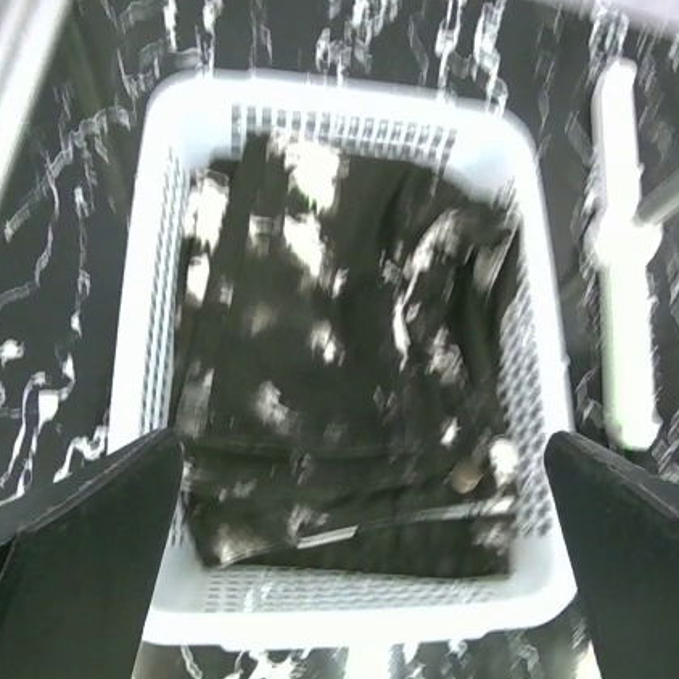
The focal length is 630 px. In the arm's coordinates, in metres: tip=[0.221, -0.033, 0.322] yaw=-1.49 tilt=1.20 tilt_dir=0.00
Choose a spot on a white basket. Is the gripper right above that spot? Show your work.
White basket: pixel (237, 609)
Spot straight below the gripper: (286, 523)
Offset right in the picture ≈ -0.026 m
Offset up in the picture ≈ -0.047 m
Picture right, in the arm's axes = (cos(yaw), sin(yaw)) = (cos(-1.49), sin(-1.49)) = (0.081, -0.997)
Picture up, in the arm's axes = (-sin(yaw), cos(yaw)) = (0.997, 0.081)
Move = offset right × picture right + offset up × picture up = -0.026 × (0.081, -0.997) + (-0.047) × (0.997, 0.081) = (-0.049, 0.022) m
Goal = tip + move = (0.221, -0.033) + (-0.049, 0.022) = (0.172, -0.011) m
Length of the move = √((-0.049)² + 0.022²) = 0.054 m
Lined up (within 0.02 m)? 0.054 ≥ 0.02, so no
